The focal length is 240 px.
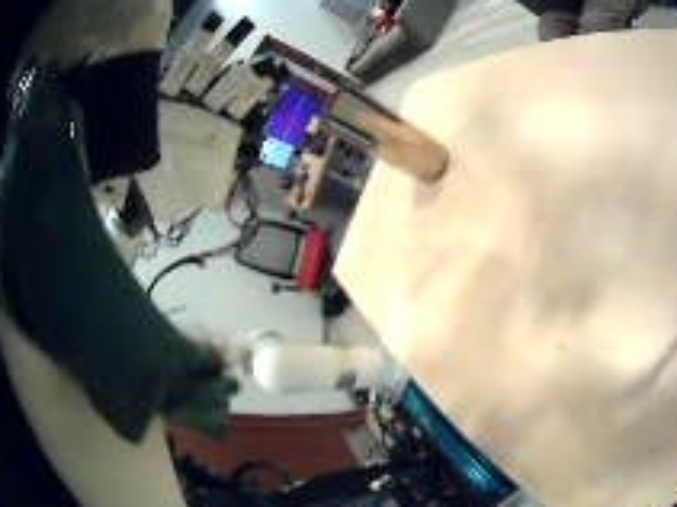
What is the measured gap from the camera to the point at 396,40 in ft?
6.909

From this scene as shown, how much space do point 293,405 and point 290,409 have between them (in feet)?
0.111

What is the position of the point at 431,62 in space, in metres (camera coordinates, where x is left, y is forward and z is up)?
(-0.829, 1.895, 1.985)

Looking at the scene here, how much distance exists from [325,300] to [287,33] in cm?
384.0

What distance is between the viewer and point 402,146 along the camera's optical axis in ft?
1.423

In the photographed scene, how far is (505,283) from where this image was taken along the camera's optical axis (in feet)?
0.984

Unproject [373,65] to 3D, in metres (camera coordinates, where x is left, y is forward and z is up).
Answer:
(-0.320, 2.758, 2.591)

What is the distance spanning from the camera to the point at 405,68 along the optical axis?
2.395 m

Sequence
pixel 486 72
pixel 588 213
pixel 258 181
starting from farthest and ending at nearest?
pixel 258 181 → pixel 486 72 → pixel 588 213

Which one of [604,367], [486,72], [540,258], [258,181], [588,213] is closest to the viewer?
[604,367]

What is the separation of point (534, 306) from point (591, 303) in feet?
0.263

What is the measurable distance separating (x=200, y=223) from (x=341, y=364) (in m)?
2.309

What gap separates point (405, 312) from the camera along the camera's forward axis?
0.497m

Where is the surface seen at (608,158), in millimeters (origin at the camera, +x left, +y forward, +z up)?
(-346, 167, 122)

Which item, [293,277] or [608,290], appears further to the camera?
[293,277]

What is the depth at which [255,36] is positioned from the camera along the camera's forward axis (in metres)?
2.791

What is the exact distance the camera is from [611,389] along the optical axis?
133 mm

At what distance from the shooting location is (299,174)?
1.875 meters

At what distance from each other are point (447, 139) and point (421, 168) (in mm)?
119

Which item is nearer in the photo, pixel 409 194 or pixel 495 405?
pixel 495 405

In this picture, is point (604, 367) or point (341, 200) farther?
point (341, 200)

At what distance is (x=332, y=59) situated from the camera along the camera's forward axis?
323.4cm

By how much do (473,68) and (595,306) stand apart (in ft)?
2.064
